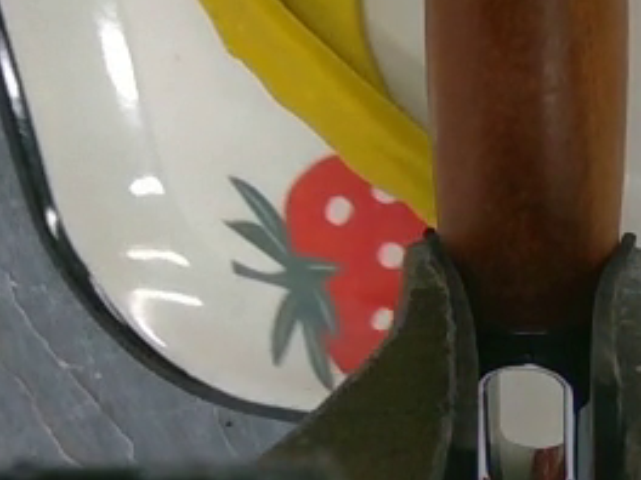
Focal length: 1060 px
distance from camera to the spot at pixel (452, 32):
5 inches
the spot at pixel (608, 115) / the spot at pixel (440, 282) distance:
1 inch
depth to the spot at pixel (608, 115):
5 inches
